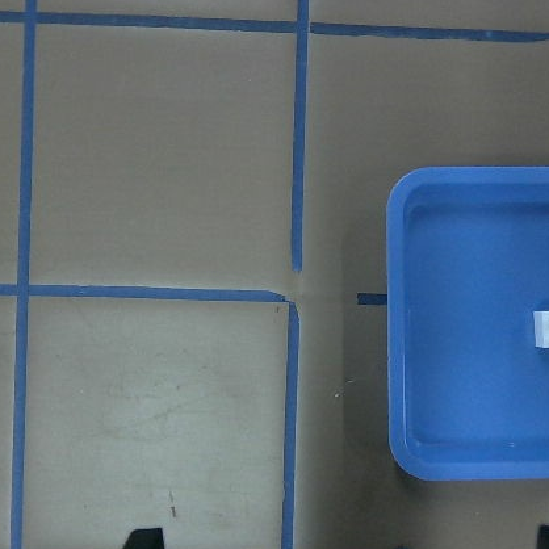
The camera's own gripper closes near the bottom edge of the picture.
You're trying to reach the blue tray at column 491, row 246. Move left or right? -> right
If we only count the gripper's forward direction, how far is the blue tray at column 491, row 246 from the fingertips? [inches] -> Something like 15.8 inches.
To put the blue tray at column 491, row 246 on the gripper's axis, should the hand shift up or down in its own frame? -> Move the gripper up.
